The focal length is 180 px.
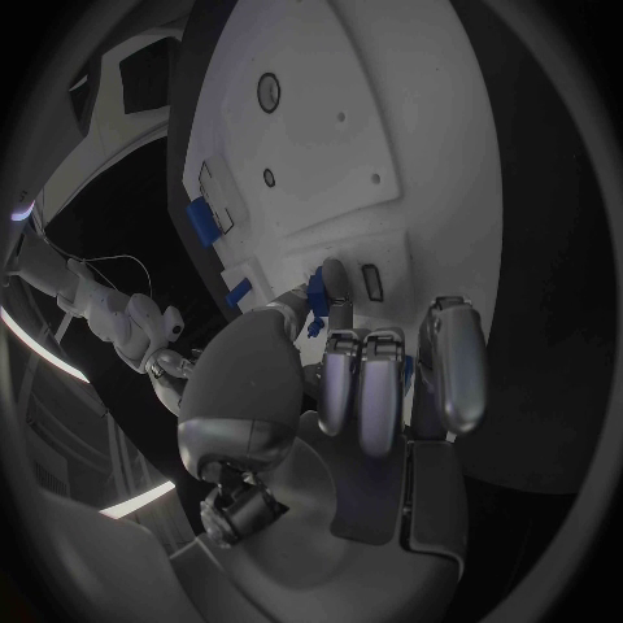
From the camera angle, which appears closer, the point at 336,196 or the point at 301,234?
the point at 336,196

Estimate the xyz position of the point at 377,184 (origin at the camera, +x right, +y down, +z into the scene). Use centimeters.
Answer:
(3.0, -5.1, 7.5)

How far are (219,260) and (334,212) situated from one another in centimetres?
29.7

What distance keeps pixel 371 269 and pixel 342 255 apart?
0.02 meters

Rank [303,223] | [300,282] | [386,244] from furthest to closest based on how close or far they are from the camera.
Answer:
[300,282], [303,223], [386,244]

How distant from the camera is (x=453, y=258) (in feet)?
0.24

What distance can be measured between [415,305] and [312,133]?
4.15 inches

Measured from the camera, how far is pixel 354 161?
7.5 cm

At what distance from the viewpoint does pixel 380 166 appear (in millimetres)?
69

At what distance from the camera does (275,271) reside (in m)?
0.20

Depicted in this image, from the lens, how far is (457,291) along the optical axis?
0.264 feet

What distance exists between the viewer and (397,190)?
7.1cm

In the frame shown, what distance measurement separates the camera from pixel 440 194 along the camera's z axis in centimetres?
6.3

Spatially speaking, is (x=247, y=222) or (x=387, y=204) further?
(x=247, y=222)

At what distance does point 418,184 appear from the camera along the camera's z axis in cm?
6.8

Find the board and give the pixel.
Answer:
[391,118]

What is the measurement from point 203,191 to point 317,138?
18.6 cm

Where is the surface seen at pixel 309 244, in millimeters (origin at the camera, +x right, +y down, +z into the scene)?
(-5, -45, 140)
